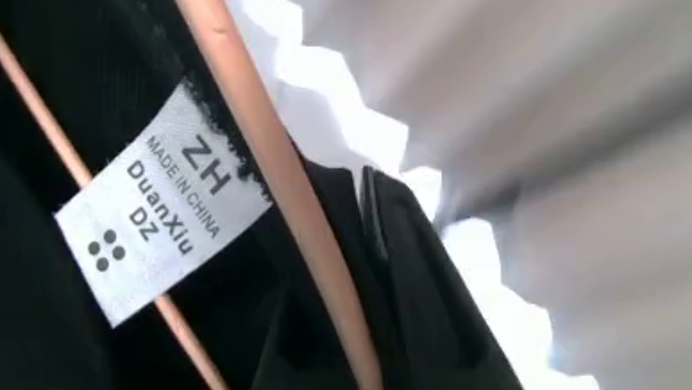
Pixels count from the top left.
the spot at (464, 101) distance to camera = 120.5 cm
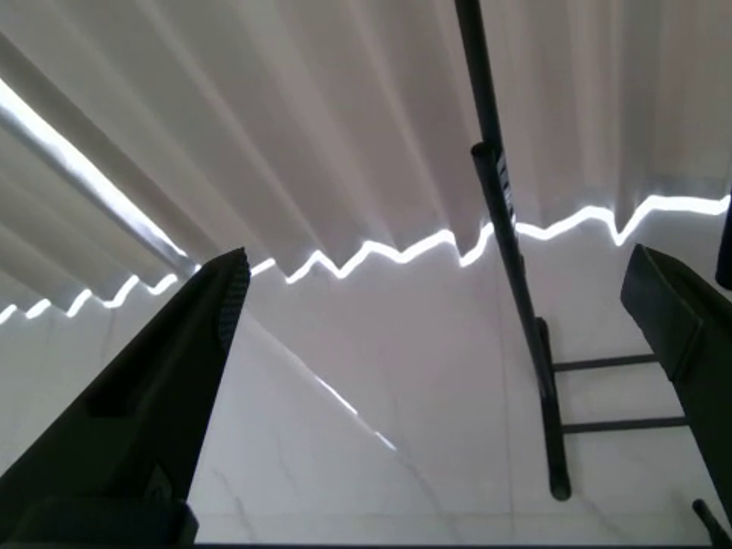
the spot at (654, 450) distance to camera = 91.8 cm
